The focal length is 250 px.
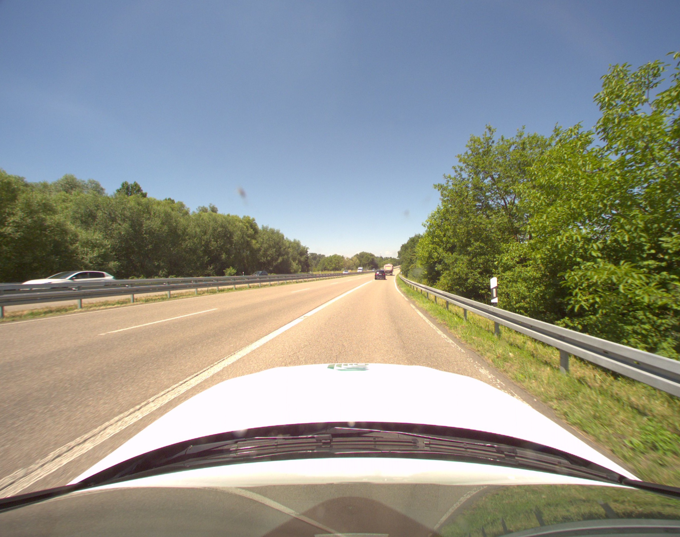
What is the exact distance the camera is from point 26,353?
14.7 feet

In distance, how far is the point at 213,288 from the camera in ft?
61.2

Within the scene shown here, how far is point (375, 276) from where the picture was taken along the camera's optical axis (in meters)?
43.8

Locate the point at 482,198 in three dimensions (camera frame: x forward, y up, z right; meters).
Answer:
(11.05, 2.92, 5.97)

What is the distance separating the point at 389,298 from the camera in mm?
13979

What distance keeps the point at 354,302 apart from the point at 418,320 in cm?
444

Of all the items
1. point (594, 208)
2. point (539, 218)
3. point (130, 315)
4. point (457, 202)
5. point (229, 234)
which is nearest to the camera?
point (539, 218)

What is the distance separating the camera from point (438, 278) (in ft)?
63.1

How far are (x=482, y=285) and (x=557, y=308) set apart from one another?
5.06m

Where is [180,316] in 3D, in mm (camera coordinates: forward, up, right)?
(8004, -1544, -5181)

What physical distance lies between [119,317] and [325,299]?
25.7 feet

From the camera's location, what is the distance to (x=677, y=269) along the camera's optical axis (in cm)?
450

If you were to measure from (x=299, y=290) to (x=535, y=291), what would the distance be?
15512mm

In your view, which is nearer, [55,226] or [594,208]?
[594,208]

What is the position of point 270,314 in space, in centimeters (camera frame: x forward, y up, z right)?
(857, -157, -249)

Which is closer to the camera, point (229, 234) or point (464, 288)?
point (464, 288)

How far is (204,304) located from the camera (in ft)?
35.2

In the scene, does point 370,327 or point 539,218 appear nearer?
point 539,218

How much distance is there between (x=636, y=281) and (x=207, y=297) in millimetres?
15161

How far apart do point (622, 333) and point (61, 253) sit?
1365 inches

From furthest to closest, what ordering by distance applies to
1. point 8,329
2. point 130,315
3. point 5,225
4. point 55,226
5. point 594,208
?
point 55,226, point 5,225, point 130,315, point 8,329, point 594,208

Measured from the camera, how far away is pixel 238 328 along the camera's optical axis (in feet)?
21.1

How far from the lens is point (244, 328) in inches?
252
